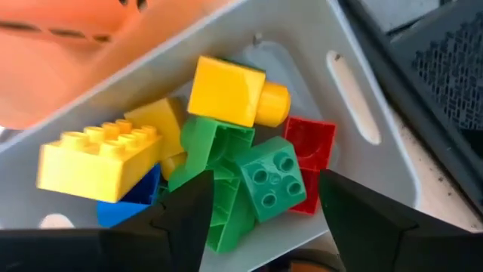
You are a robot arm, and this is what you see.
<question>How wide should I open the fingers to get around the green brick at 267,163? Answer in centimetres. Return JSON.</question>
<answer>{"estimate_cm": 3.1}</answer>
<question>closest to cam between the grey bin at 279,35 and the green brick at 267,163? Return JSON.</question>
<answer>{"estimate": "green brick"}</answer>
